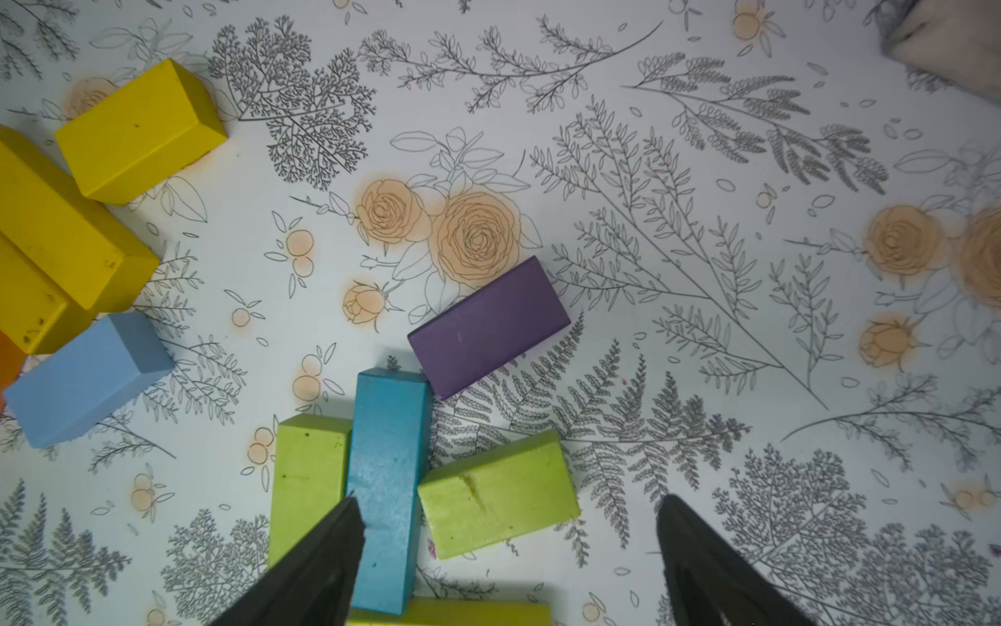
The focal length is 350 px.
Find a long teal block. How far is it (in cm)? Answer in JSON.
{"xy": [387, 488], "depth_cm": 14.5}
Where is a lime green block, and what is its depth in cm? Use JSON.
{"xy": [497, 493], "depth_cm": 14.0}
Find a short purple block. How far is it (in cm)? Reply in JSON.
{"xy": [488, 326], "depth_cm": 14.0}
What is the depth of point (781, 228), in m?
0.145
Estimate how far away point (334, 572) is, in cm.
8.2
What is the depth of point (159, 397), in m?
0.165
